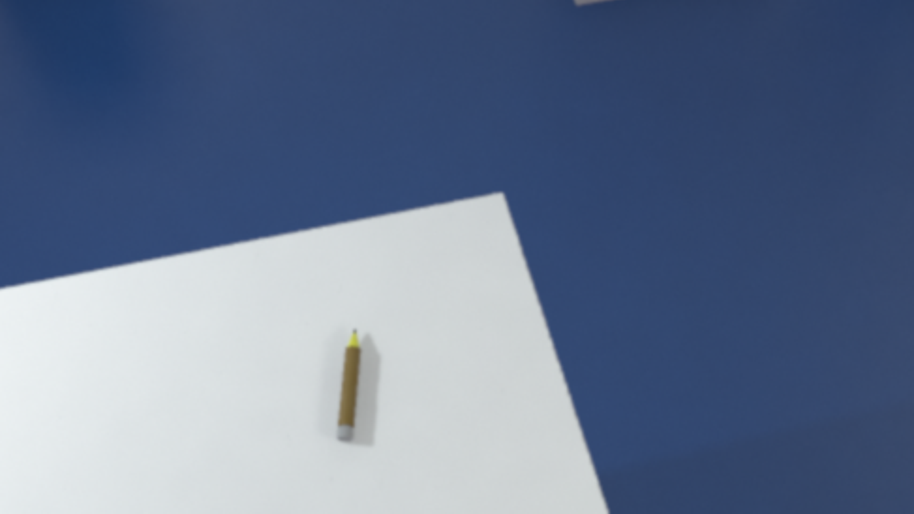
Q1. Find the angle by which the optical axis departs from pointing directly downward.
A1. 31 deg

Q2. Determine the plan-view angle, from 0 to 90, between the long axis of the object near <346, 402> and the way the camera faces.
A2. 1 deg

